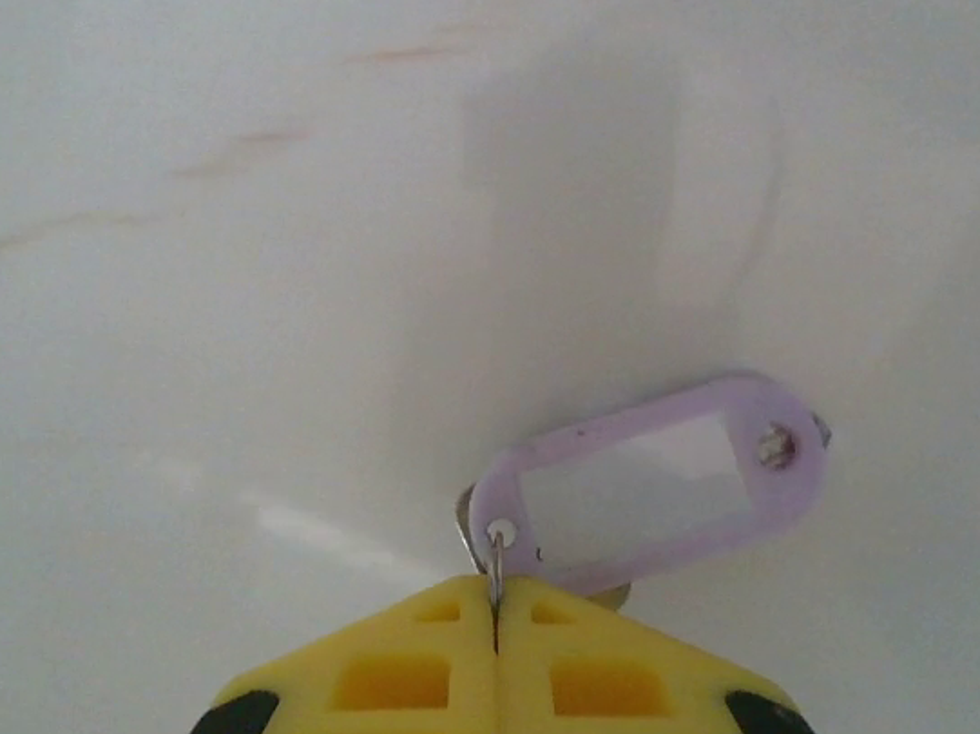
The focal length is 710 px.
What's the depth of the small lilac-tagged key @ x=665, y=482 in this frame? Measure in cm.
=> The z-distance from the camera to the small lilac-tagged key @ x=665, y=482 is 10.2 cm.
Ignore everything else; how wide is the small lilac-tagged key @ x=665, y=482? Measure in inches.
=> The real-world width of the small lilac-tagged key @ x=665, y=482 is close to 1.0 in.
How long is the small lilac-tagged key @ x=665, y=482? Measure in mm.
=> End to end, the small lilac-tagged key @ x=665, y=482 spans about 54 mm.
